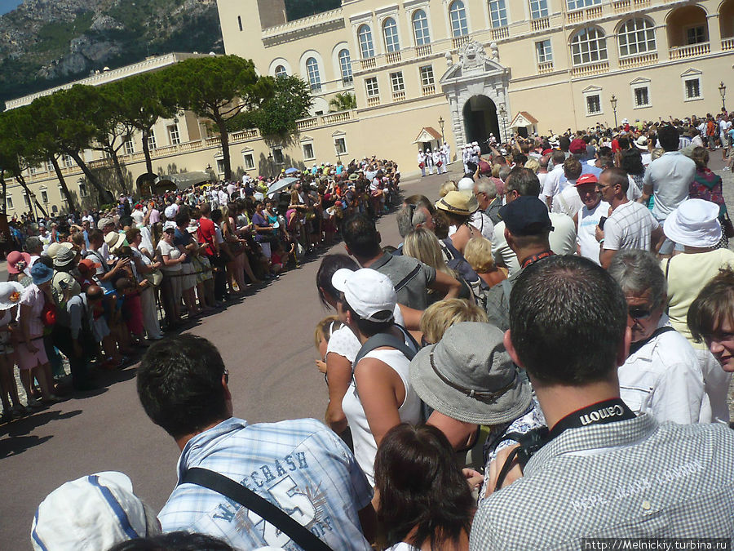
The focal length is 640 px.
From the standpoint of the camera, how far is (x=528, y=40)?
45594mm

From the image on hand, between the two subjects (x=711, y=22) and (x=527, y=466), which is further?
(x=711, y=22)

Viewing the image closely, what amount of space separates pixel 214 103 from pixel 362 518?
52.8 meters

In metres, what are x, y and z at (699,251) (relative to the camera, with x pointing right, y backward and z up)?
(2.27, -4.39, 0.17)

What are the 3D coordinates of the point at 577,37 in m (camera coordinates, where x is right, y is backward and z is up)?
(14.59, -44.62, 16.48)

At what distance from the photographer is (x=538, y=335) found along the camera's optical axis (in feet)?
5.41

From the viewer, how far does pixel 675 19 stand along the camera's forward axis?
146 feet

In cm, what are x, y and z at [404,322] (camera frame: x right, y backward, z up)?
(26, -444, -33)

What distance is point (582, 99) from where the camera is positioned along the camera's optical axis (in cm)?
4497

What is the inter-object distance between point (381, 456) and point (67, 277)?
6925 mm

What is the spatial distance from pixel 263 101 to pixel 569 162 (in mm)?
49545

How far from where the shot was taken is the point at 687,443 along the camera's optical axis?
152 cm

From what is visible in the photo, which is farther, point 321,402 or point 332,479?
point 321,402

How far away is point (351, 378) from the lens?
3.88m

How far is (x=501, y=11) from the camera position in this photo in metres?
46.3

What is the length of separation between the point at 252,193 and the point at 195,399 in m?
19.4

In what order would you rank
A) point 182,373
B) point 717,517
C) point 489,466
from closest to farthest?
1. point 717,517
2. point 489,466
3. point 182,373

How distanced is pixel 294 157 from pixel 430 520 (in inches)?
2168

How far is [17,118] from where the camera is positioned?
52.0 m

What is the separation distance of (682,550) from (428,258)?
14.0 feet

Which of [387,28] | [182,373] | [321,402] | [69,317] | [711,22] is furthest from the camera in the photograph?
[387,28]

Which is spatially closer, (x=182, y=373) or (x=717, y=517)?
(x=717, y=517)

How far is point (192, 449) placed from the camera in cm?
236
